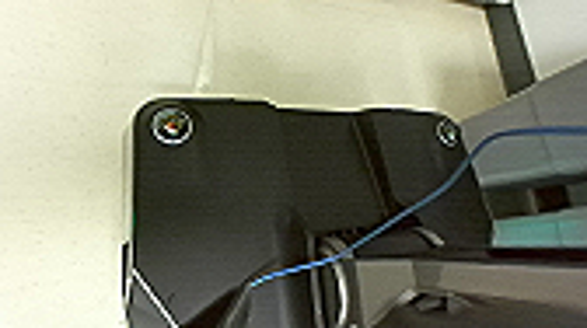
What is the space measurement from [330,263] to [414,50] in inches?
38.51

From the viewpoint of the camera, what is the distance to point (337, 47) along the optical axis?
99.8 cm

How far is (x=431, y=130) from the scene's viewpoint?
65.4 cm

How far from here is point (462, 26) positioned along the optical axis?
1271mm

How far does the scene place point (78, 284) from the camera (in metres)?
0.612

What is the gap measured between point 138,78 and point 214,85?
177 millimetres

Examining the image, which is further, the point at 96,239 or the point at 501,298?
the point at 96,239

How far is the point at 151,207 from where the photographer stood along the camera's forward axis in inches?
16.77

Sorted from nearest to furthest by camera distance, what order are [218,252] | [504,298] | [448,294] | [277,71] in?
[504,298]
[448,294]
[218,252]
[277,71]

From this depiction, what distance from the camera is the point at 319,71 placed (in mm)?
953

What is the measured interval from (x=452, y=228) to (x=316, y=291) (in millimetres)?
331

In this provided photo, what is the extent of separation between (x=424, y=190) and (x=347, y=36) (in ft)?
2.082

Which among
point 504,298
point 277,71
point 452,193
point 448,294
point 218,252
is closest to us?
point 504,298

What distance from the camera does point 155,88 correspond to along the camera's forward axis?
75.2cm

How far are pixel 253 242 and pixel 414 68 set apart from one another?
93.3 cm

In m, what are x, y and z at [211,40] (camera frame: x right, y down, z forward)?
(-0.217, -0.329, 0.840)

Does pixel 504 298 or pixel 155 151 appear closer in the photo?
pixel 504 298

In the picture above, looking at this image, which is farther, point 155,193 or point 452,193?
point 452,193

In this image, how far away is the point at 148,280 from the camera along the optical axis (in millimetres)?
397

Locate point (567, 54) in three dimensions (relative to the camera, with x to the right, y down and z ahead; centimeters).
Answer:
(90.8, -36.5, 104.9)

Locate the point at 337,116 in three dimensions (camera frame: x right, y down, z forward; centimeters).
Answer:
(8.8, -9.5, 63.7)

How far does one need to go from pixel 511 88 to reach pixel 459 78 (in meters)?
0.210

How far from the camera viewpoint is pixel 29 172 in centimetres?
63.2
